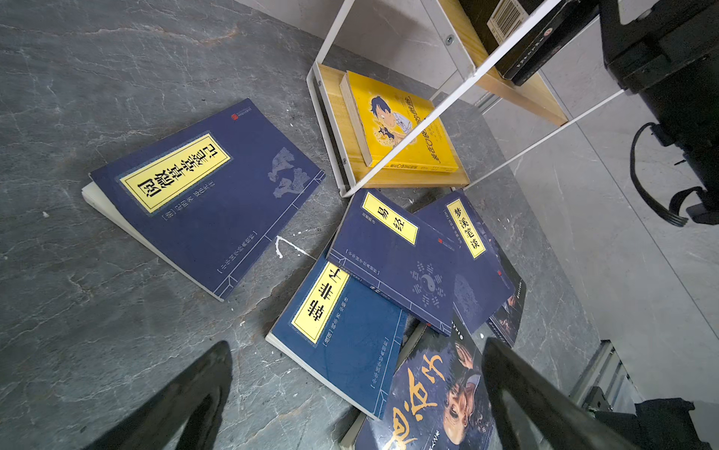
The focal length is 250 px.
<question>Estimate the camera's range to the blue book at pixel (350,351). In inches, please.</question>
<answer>9.8 inches</answer>
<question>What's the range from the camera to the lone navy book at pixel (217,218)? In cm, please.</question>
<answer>23.8 centimetres</answer>
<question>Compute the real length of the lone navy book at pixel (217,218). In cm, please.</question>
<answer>18.6 centimetres</answer>
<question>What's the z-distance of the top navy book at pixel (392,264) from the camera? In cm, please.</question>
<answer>32.3 centimetres</answer>
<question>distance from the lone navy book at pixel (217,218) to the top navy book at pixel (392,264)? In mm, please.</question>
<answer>204 millimetres</answer>
